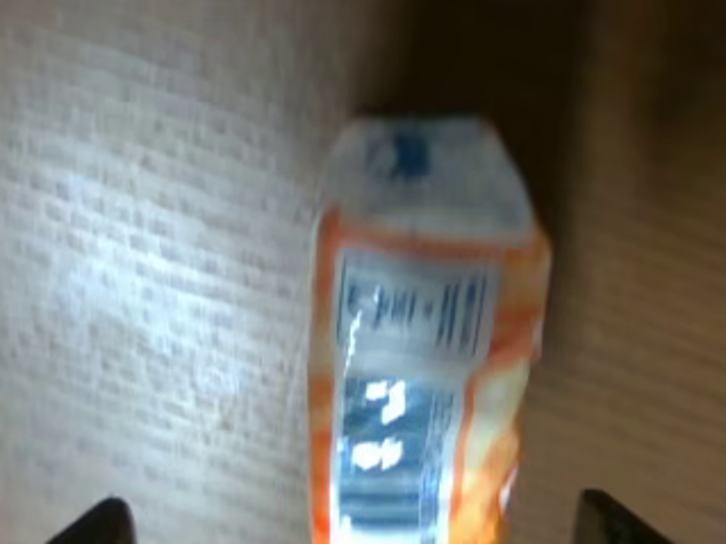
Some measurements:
(1) what is distance of point (178, 285) to the camera
(A) 14.4 cm (B) 10.0 cm
Solution: A
(2) When you look at this photo, can you tell me which of the two, point (467, 190) or point (620, 180), is positioned farther away from the camera that took it?
(A) point (620, 180) (B) point (467, 190)
Solution: A
(3) What's the camera depth reading for point (504, 353)?
(A) 8.8 cm (B) 20.5 cm (C) 5.7 cm (D) 13.4 cm
Solution: A
